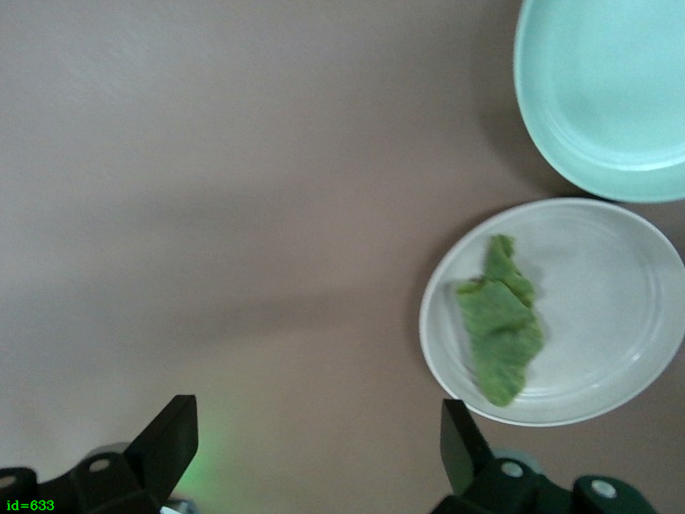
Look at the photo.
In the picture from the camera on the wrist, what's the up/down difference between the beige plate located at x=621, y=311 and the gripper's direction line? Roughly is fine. Offset is 8 millimeters up.
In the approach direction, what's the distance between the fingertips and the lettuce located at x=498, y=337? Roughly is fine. Approximately 164 millimeters.
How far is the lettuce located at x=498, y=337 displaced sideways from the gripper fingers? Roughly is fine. 131 millimeters right.
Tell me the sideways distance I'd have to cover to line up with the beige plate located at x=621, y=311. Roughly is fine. Should be 230 millimeters right.
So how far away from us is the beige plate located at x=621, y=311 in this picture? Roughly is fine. The depth is 328 millimeters.
